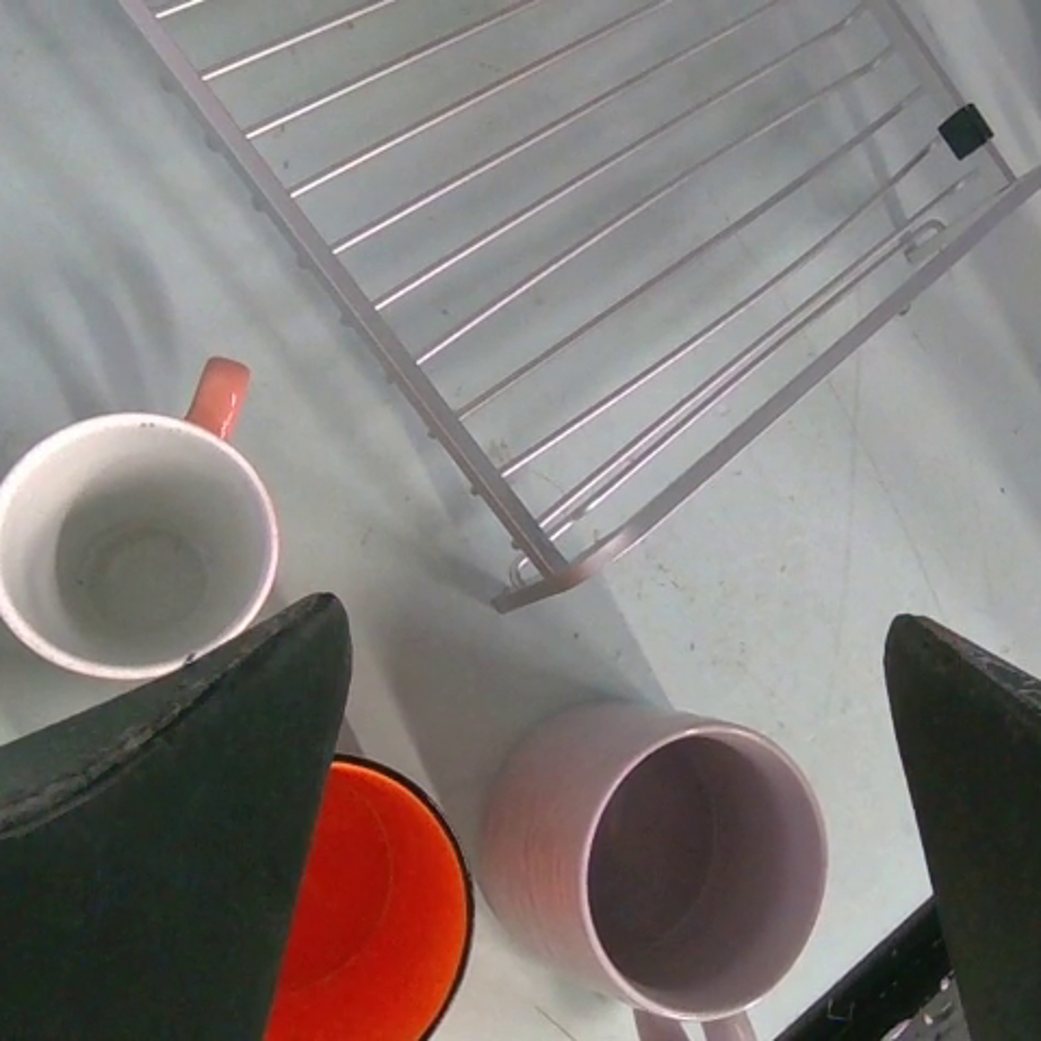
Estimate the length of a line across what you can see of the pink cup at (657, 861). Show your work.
Physical size ≈ 11.9 cm
Edge pixels: (501, 772), (803, 944)
Size in the image = √((803 - 501)² + (944 - 772)²) = 348 px
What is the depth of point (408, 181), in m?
0.382
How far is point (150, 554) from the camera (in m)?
0.312
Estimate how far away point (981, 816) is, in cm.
10.9
